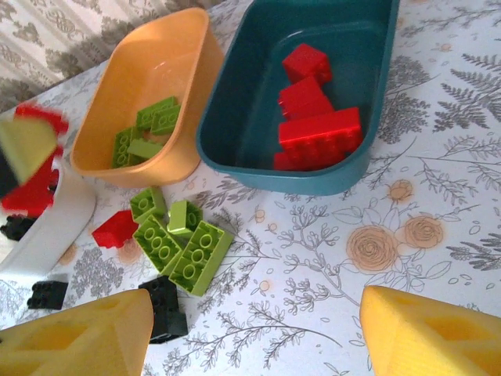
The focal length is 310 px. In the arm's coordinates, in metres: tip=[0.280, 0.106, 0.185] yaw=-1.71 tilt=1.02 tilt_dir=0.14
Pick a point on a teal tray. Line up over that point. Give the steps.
Teal tray: pixel (354, 30)
Going straight down, the gripper lands at: (349, 336)
Gap right in the image ≈ 0.063 m
Gap up in the image ≈ 0.315 m
Image right, in the arm's axes = (cos(yaw), sin(yaw)) = (cos(-1.71), sin(-1.71)) = (-0.139, -0.990)
Image up, in the arm's axes = (-sin(yaw), cos(yaw)) = (0.990, -0.139)
Move = gap right * image right + gap up * image up = 0.063 * (-0.139, -0.990) + 0.315 * (0.990, -0.139) = (0.303, -0.106) m
Goal = tip + move = (0.280, 0.106) + (0.303, -0.106) = (0.583, 0.000) m
Distance to move = sqrt(0.303^2 + (-0.106)^2) = 0.321 m
Lined up before moving (within 0.02 m)? 0.321 >= 0.02, so no
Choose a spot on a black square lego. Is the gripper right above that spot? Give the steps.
Black square lego: pixel (49, 293)
Going straight down, the gripper lands at: (349, 336)
Gap right in the image ≈ -0.322 m
Gap up in the image ≈ 0.057 m
Image right, in the arm's axes = (cos(yaw), sin(yaw)) = (cos(-1.71), sin(-1.71)) = (-0.139, -0.990)
Image up, in the arm's axes = (-sin(yaw), cos(yaw)) = (0.990, -0.139)
Move = gap right * image right + gap up * image up = -0.322 * (-0.139, -0.990) + 0.057 * (0.990, -0.139) = (0.101, 0.311) m
Goal = tip + move = (0.280, 0.106) + (0.101, 0.311) = (0.381, 0.417) m
Distance to move = sqrt(0.101^2 + 0.311^2) = 0.327 m
Lined up (within 0.02 m)? 0.327 >= 0.02, so no
